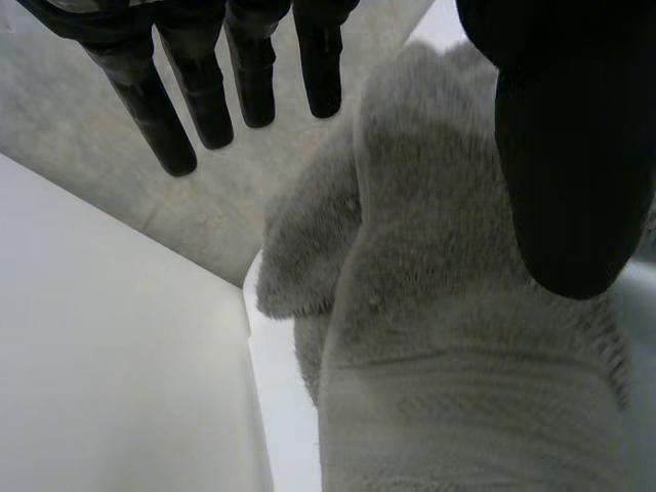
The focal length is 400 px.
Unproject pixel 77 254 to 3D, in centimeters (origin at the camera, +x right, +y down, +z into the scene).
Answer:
(-22.3, 0.5, 35.3)

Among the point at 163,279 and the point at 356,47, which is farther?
the point at 356,47

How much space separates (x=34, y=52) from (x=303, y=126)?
296 millimetres

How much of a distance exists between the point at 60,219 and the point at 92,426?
0.795 ft

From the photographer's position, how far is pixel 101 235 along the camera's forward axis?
41.3cm

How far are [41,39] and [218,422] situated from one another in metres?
0.427

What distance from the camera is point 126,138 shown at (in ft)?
1.514

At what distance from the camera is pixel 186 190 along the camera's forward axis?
19.47 inches

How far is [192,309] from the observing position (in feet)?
1.315

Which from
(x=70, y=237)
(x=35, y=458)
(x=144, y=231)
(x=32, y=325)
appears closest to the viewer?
(x=35, y=458)

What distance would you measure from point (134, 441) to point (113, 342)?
0.084 meters

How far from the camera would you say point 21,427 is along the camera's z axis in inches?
7.84

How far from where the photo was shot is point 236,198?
514 millimetres

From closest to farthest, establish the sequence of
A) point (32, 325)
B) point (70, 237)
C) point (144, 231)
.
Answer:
point (32, 325) < point (70, 237) < point (144, 231)

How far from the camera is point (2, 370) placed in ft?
0.716

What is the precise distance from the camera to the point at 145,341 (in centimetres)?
31.1

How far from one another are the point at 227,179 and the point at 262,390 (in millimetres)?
277

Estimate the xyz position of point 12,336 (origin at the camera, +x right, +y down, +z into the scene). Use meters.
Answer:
(-0.191, 0.053, 0.240)

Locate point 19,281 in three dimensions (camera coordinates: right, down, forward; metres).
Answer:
(-0.219, 0.023, 0.282)

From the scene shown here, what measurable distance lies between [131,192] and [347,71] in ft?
1.000

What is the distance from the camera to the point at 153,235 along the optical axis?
0.501m

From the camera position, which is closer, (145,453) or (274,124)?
(145,453)
